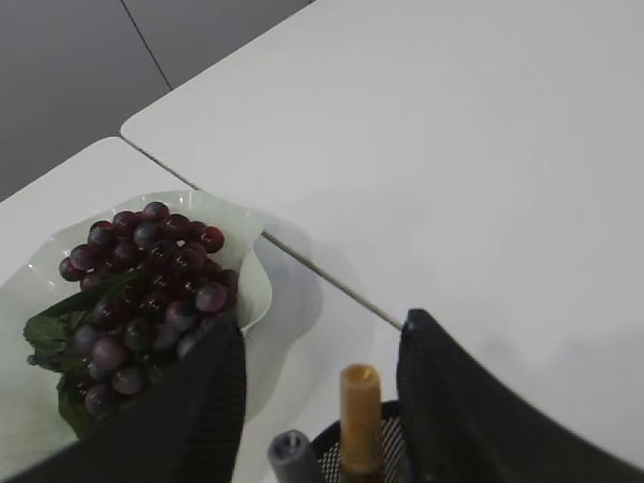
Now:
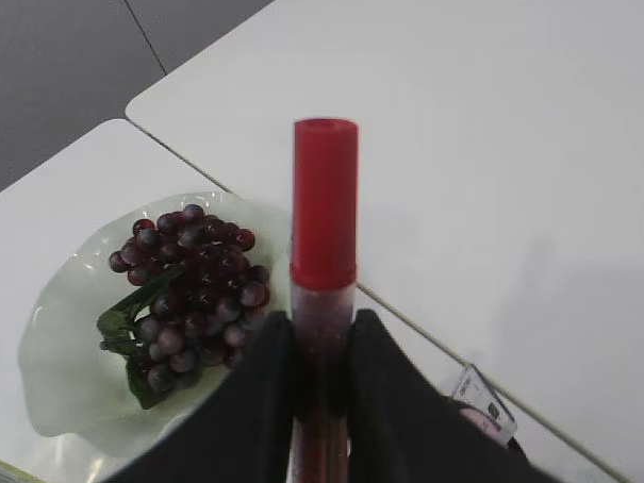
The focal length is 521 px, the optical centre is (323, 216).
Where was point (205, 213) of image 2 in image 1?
[171, 212]
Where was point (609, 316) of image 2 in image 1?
out of view
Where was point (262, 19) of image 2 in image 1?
[264, 35]
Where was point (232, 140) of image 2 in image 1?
[222, 149]
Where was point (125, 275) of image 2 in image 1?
[77, 284]
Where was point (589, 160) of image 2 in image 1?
[623, 136]
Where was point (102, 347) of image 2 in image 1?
[30, 361]
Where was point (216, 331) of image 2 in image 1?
[168, 343]
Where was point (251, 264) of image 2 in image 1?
[221, 268]
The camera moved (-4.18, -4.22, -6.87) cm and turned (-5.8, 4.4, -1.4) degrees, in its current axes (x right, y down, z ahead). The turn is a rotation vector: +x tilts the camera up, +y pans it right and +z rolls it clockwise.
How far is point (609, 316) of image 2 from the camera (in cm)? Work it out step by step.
In image 1: out of view, so can't triangulate
Depth by eye: about 36.1 cm
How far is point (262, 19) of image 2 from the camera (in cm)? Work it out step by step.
In image 1: (264, 35)
Lens distortion: small
With the camera's turn undone = (264, 35) rotated by (5.8, -4.4, 1.4) degrees = (225, -31)
Parallax in y = -31 - 19 = -50 px
Pixels from centre = -31 - 216 = -247 px
Depth = (focal length * move down - pixels from centre * move ahead) / parallax = (521 * (-4.22) - (-247) * (-6.87)) / (-50) = (-2198.62 - 1696.89) / (-50) = -3895.51 / (-50) = 77.9 cm
